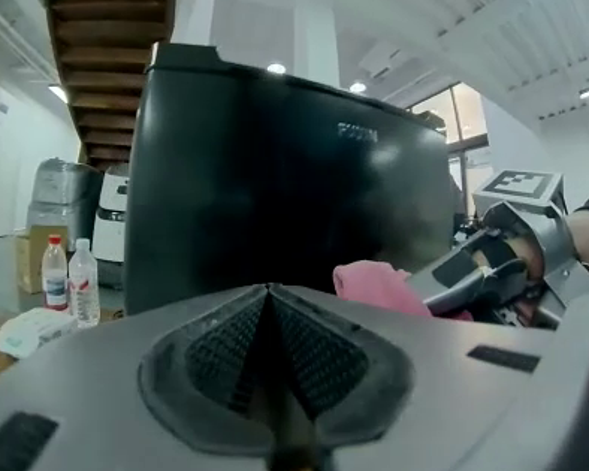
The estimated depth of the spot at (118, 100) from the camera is 172 cm.
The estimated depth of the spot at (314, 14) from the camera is 107 cm.
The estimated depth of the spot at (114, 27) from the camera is 106 cm.
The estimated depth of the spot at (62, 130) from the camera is 244 cm.
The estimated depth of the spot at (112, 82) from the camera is 149 cm.
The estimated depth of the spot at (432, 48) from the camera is 161 cm.
